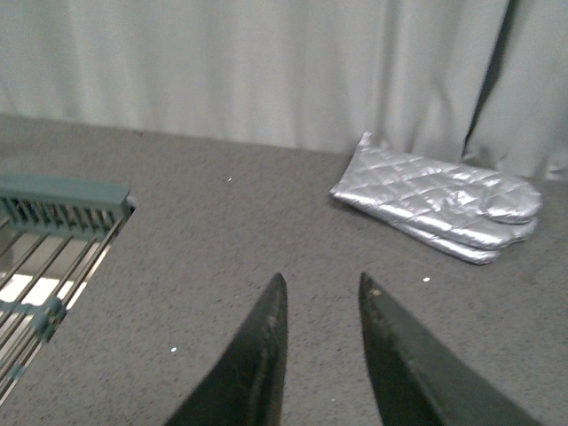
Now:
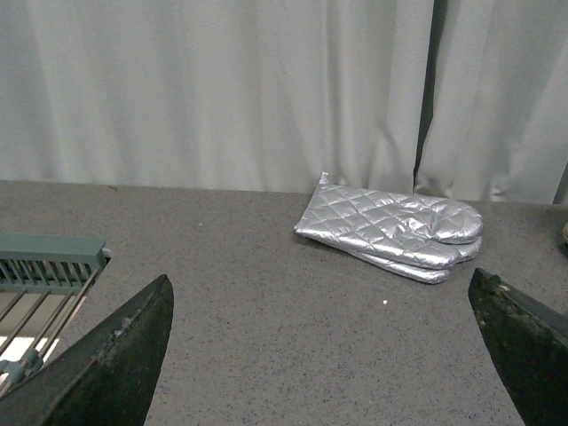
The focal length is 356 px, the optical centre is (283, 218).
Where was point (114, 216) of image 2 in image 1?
[140, 163]
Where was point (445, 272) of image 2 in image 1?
[496, 254]
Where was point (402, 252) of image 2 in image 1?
[450, 228]
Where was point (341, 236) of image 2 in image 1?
[383, 204]
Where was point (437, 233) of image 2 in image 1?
[490, 210]
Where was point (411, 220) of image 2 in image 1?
[460, 193]
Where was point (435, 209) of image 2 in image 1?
[487, 183]
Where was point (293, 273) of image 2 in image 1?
[328, 240]
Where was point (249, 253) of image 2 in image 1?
[282, 214]
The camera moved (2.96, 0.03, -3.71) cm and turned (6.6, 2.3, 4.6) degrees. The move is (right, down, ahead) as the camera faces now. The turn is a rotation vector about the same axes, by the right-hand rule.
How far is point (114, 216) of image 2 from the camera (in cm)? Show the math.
In image 1: (140, 163)
Lens distortion: small
Corrected for the turn = (140, 163) rotated by (-6.6, -2.3, -4.6) degrees = (122, 216)
Disparity in x = 122 - 114 = 8 px, too small to triangulate
Depth ≈ 58.1 cm
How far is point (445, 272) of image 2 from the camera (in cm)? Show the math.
In image 1: (496, 254)
Lens distortion: small
Corrected for the turn = (496, 254) rotated by (-6.6, -2.3, -4.6) degrees = (484, 278)
Disparity in x = 484 - 445 = 39 px
Pixels from centre = 484 - 283 = 201 px
Depth = (focal length * move right - pixels from centre * move ahead) / disparity = (356 * 2.96 - 201 * (-3.71)) / 39 = (1053.76 - (-745.71)) / 39 = 1799.47 / 39 = 46.1 cm
